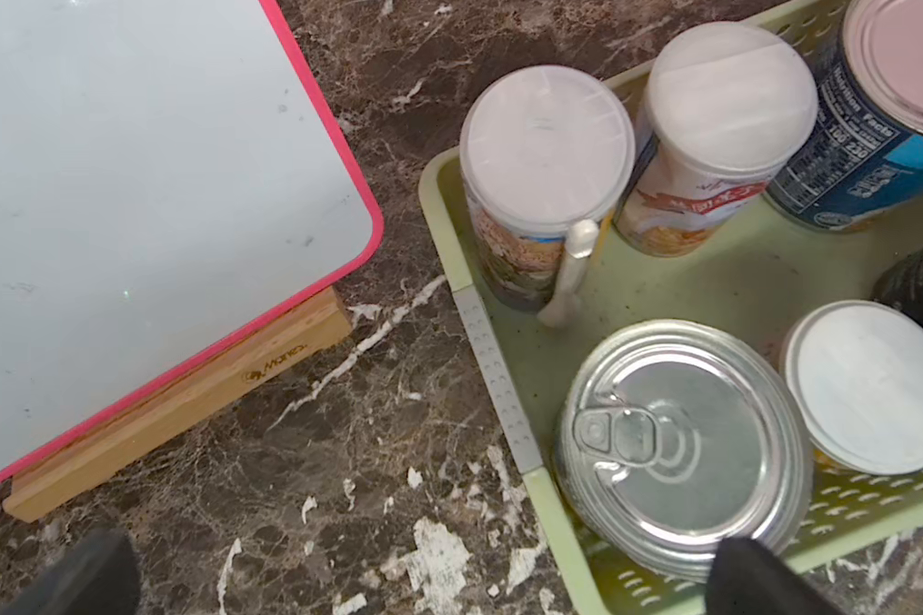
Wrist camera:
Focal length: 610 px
Operator: Tell me which way, left or right, the TCP should go for the pale green basket seen at [768, 266].
Robot: For alignment with the pale green basket seen at [768, 266], the direction of travel is right.
Operator: What's the forward offset of the pale green basket seen at [768, 266] from the fingertips along the tool axis in inches?
Robot: Projected onto the approach axis, the distance from the fingertips to the pale green basket seen at [768, 266] comes to 9.3 in.
